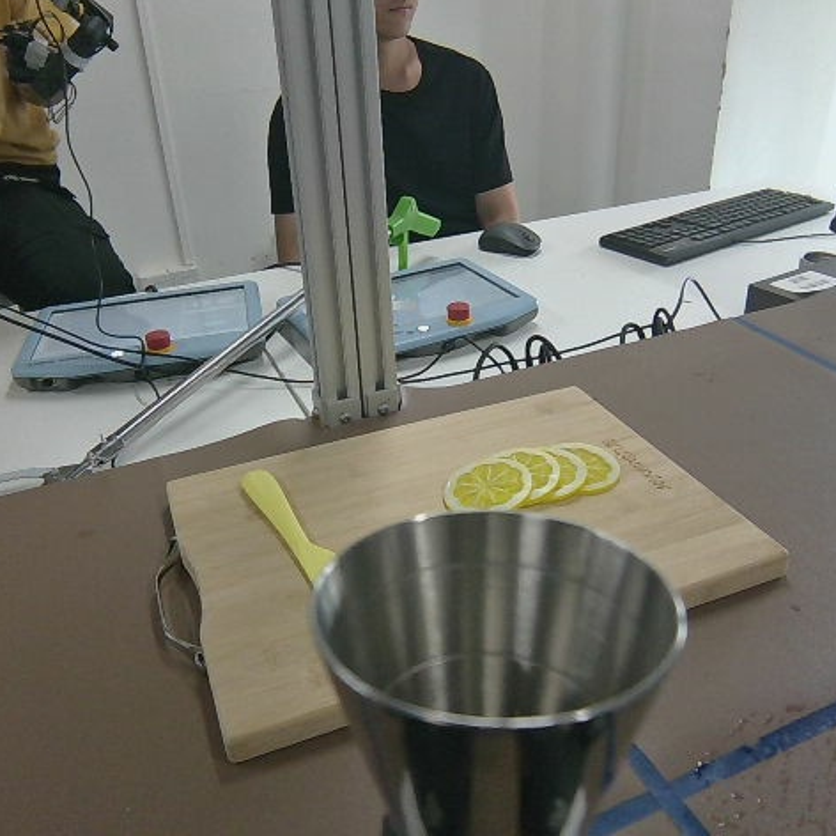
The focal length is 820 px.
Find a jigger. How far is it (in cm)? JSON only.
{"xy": [498, 645], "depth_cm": 16.5}
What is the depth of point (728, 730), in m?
0.393
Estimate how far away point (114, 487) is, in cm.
59.9
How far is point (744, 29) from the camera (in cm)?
214.6
